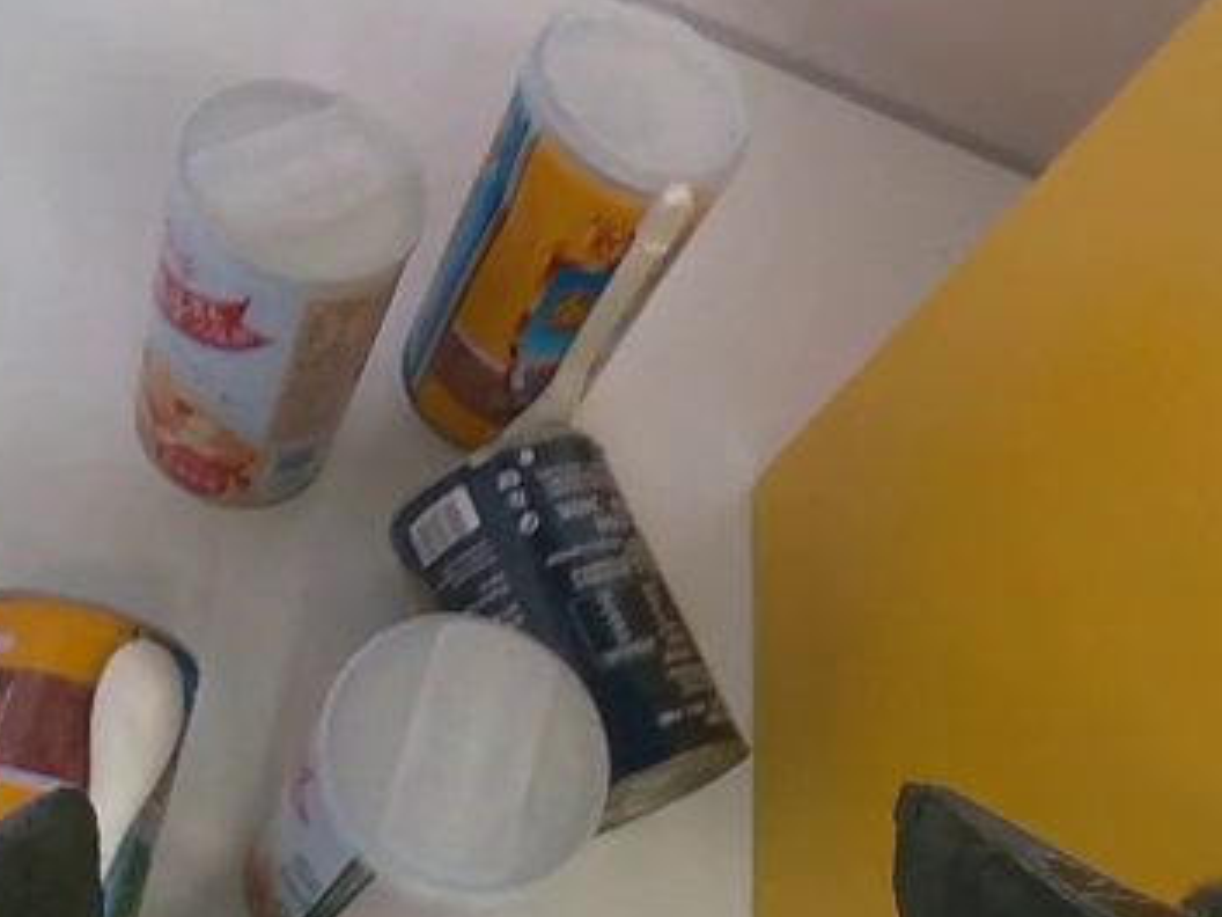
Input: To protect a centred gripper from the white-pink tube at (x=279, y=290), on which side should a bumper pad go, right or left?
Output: Left
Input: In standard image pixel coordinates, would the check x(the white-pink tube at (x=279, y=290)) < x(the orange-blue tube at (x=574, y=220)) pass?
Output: Yes
